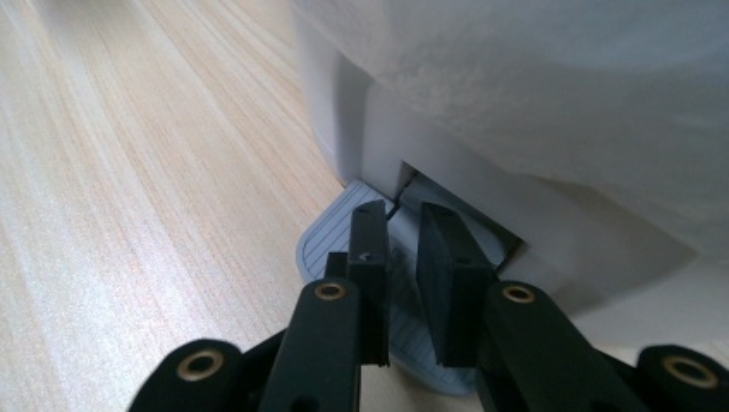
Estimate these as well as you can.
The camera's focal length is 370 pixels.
Estimate the camera's range to the surface at column 308, row 222. (in inches)
It's about 5.1 inches away.
Out of the surface at column 52, row 376 and the surface at column 306, row 297, which is closer in?
Should be the surface at column 306, row 297.
Could you estimate how far the surface at column 222, row 50 is from the camera? (in inches)
Approximately 6.6 inches.
Guess how far the surface at column 88, row 357 is from the lens. (in inches)
Somewhere near 4.1 inches.
Quick one: depth of the surface at column 391, row 110? (in inches)
3.1 inches or so.
Not the pixel distance, the real one: how far is the surface at column 391, row 110 from the surface at column 88, row 357? (in inches)
Estimated: 4.3 inches.
